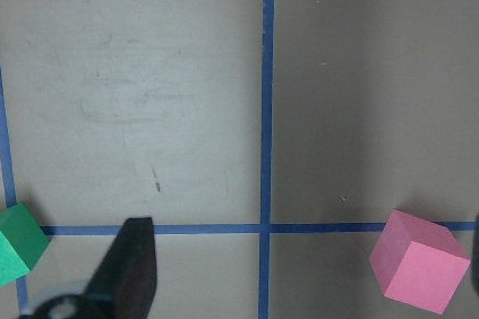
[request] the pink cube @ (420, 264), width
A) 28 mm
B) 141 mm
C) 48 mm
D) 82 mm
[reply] D)
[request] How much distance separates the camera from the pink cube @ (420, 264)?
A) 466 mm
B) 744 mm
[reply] A)
